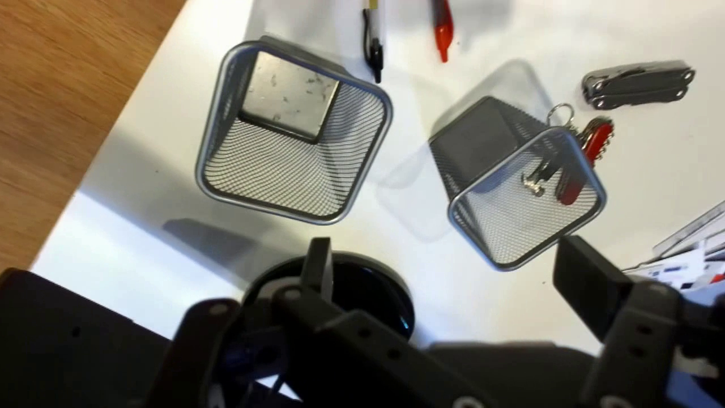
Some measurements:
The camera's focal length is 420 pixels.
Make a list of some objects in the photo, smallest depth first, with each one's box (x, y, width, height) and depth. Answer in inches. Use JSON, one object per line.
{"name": "red pen", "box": [433, 0, 21, 63], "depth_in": 12.6}
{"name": "black pen", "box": [362, 0, 21, 83], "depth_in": 12.6}
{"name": "metal mesh pen holder", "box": [196, 37, 196, 187], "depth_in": 13.8}
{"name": "red pocket knife", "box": [556, 117, 58, 88], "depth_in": 15.4}
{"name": "black bowl", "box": [242, 252, 173, 87], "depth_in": 17.3}

